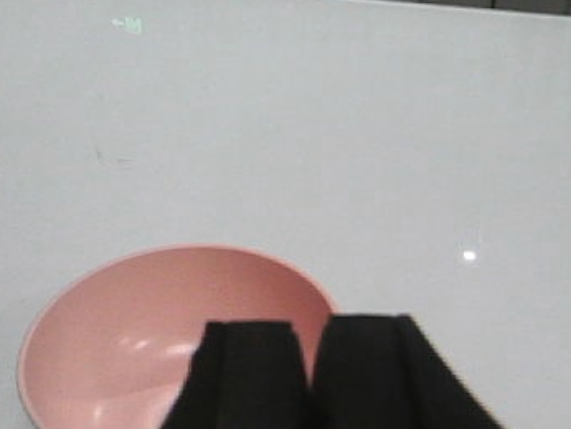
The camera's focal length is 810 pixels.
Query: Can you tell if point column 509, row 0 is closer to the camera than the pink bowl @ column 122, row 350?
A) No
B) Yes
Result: A
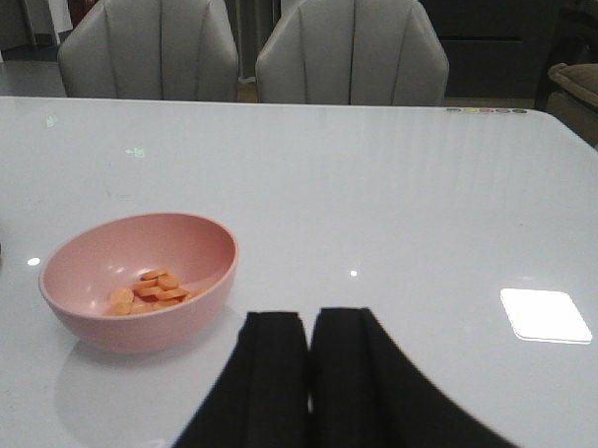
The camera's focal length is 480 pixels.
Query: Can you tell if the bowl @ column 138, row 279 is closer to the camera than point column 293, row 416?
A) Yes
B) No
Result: B
